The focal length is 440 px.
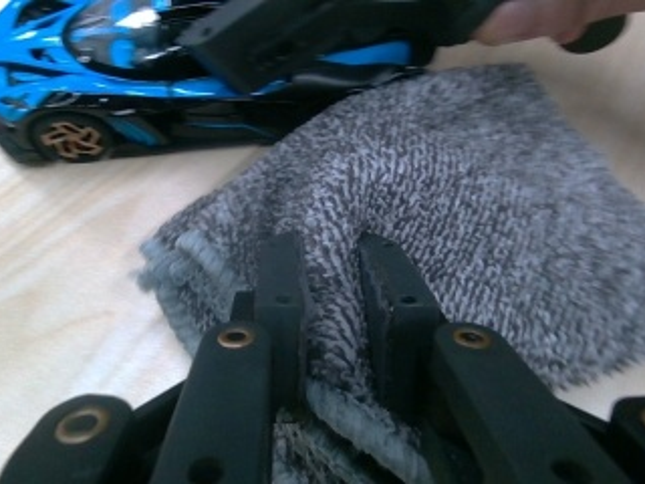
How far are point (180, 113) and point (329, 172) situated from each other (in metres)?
0.061

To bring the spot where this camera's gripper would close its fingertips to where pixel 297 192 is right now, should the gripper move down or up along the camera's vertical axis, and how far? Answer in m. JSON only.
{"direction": "up", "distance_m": 0.019}

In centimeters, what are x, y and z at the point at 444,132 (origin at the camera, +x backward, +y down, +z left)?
(-12.2, -3.0, -3.3)

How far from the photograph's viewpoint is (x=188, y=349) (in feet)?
0.363

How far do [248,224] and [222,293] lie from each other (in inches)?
0.64

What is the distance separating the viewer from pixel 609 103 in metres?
0.196

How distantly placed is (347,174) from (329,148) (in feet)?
0.037

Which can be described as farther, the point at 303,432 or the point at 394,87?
the point at 394,87

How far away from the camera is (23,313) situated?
116mm

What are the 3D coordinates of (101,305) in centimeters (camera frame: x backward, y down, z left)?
(-12.1, 1.8, 6.4)

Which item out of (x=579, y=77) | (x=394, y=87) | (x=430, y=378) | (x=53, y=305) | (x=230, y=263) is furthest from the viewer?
(x=579, y=77)

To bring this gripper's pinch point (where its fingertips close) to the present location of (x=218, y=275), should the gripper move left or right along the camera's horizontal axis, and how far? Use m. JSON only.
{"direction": "left", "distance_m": 0.022}

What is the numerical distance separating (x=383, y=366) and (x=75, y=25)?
139 mm

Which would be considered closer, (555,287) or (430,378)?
(430,378)

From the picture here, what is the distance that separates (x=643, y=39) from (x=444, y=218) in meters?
0.192

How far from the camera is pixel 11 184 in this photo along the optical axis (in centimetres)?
13.1

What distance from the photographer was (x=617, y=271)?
0.334 feet

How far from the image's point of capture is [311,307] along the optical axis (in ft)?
0.274

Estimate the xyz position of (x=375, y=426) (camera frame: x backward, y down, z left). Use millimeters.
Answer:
(-76, 32, -9)

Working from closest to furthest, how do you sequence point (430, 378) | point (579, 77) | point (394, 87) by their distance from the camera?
point (430, 378), point (394, 87), point (579, 77)

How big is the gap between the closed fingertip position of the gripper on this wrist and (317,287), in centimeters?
2.7

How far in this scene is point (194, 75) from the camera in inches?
5.17

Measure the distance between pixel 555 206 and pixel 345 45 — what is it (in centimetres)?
7.8

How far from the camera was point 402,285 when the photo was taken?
80 mm

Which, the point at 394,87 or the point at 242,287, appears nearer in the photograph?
the point at 242,287

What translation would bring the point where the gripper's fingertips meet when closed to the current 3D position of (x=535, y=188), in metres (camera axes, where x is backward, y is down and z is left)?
(0.000, -0.021, -0.053)

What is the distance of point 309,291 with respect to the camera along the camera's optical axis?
0.284 ft
